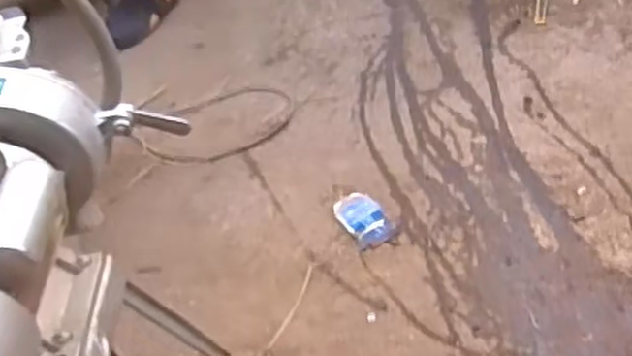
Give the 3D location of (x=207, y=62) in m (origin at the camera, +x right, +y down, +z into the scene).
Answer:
(-0.237, -0.267, 1.746)

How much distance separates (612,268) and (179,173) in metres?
0.850

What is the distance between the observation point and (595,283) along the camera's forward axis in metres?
1.046

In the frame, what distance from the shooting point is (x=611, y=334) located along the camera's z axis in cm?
97.9

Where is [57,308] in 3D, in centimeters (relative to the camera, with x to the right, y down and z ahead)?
(-25.3, 13.1, 81.0)

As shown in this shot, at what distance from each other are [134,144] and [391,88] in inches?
21.15

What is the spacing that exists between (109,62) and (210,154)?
0.824ft

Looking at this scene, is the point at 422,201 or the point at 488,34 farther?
the point at 488,34

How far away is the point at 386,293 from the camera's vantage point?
1.148 m

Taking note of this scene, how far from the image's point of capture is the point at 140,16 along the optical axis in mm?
1931

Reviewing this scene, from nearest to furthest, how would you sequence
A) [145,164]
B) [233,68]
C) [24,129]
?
[24,129], [145,164], [233,68]

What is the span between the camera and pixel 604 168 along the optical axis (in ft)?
3.988

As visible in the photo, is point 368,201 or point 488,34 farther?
point 488,34

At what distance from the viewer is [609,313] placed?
100.2 cm

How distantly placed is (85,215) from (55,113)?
0.178 meters

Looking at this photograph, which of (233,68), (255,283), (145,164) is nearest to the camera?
(255,283)

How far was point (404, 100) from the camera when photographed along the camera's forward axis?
150.9 centimetres

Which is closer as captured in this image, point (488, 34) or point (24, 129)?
point (24, 129)

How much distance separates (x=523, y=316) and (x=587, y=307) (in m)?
0.096

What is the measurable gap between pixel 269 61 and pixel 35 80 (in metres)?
0.879

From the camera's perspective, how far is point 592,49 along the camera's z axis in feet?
4.900

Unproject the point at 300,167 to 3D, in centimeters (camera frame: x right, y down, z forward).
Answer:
(-2.4, -2.1, 141.9)

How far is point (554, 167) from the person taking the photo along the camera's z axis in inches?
49.32
